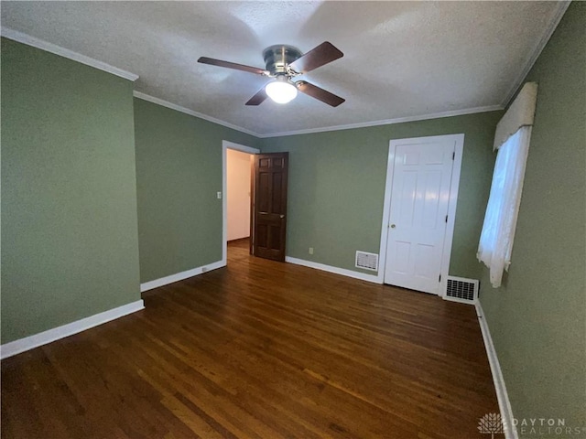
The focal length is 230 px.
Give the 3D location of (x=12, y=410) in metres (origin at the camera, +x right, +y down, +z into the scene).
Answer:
(-1.70, 1.16, 1.39)

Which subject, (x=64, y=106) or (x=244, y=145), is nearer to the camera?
(x=64, y=106)

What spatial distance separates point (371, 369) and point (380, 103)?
109 inches

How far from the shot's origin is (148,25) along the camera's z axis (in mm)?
1560

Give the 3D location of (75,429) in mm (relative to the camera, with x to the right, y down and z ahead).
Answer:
(-1240, 1198, 1309)

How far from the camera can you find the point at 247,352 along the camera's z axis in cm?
196

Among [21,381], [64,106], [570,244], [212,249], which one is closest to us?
[570,244]

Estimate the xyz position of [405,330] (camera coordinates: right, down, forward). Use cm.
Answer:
(115, 114, 236)

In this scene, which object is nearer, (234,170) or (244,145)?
(244,145)

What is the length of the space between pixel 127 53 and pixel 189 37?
67 centimetres

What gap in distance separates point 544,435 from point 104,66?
3832 mm

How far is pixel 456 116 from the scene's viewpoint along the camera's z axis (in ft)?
9.60

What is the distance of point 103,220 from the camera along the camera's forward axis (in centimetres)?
221

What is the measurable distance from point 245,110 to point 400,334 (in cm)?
327

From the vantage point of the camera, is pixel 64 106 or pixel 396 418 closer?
pixel 396 418

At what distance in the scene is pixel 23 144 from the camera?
1.76 m

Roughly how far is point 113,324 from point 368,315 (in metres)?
2.66

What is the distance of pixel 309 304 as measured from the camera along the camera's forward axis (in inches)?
111

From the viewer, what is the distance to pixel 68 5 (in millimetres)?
1422

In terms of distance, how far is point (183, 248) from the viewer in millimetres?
3424

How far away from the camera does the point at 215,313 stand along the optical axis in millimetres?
2545

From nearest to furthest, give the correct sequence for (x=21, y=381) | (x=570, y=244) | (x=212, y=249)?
(x=570, y=244), (x=21, y=381), (x=212, y=249)

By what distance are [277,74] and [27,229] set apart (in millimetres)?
2323
